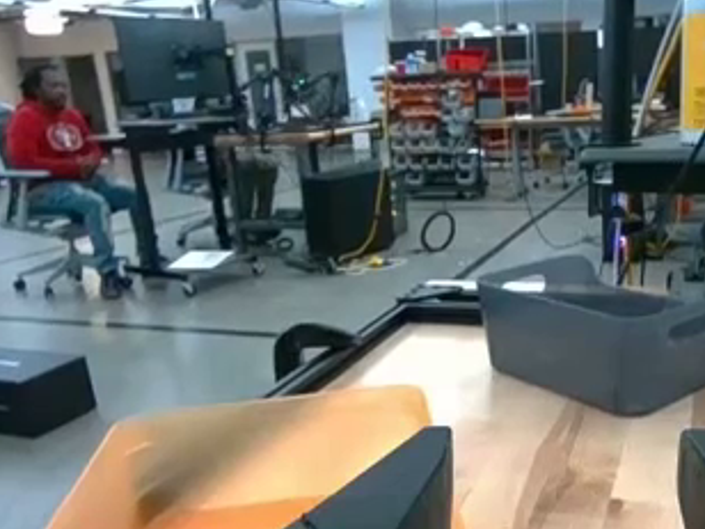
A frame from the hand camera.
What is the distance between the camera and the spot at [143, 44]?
376 centimetres
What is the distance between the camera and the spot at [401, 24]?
476 centimetres
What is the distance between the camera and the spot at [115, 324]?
348 centimetres
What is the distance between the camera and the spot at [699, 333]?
57 centimetres
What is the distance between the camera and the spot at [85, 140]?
396 centimetres
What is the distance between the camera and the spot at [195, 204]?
484 centimetres
